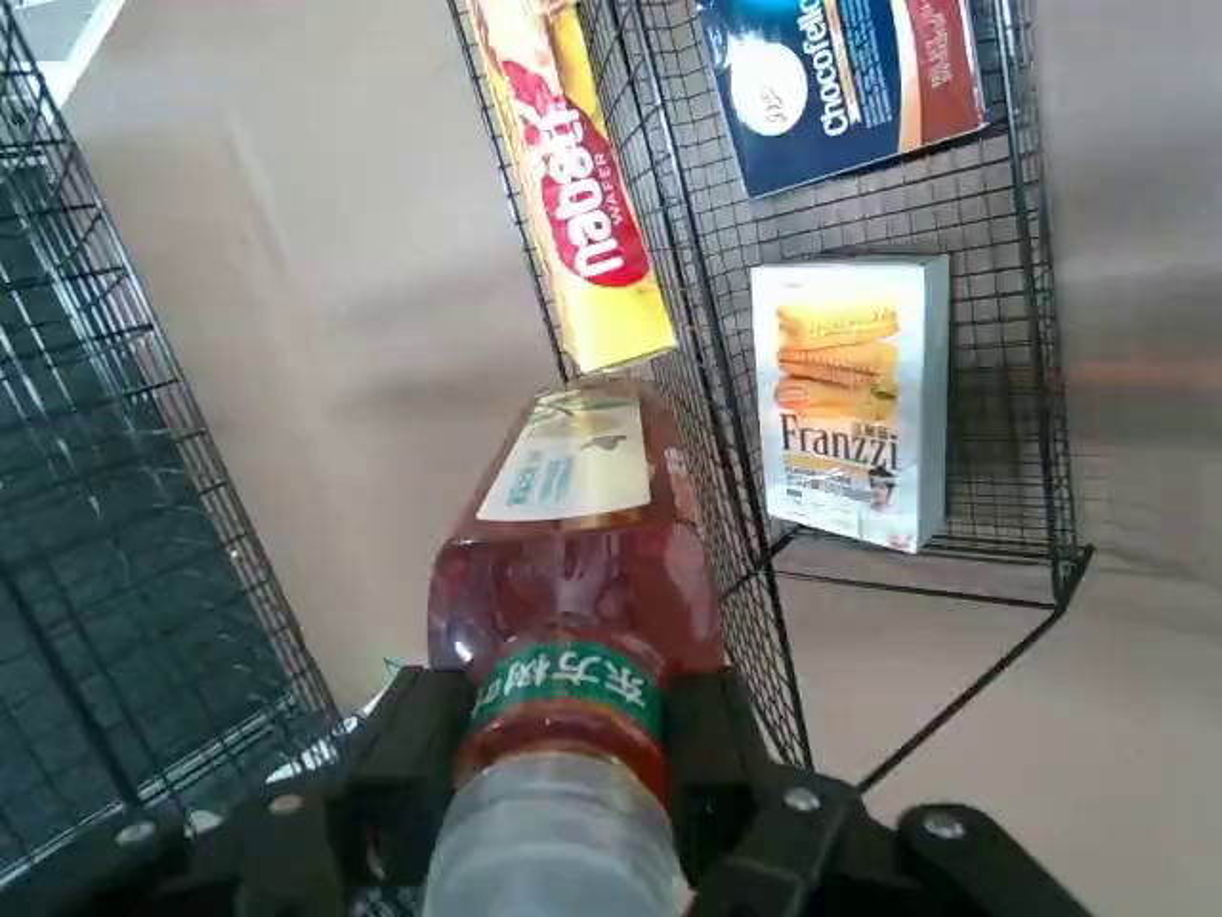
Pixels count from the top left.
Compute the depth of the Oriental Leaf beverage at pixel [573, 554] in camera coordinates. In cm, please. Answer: About 15 cm.
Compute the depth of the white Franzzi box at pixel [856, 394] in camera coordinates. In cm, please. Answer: About 39 cm.
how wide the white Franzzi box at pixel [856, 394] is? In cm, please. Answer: Looks like 10 cm.
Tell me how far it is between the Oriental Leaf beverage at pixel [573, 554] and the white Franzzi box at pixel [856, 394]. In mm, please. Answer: They're about 286 mm apart.
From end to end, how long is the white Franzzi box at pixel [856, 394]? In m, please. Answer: Looks like 0.16 m.
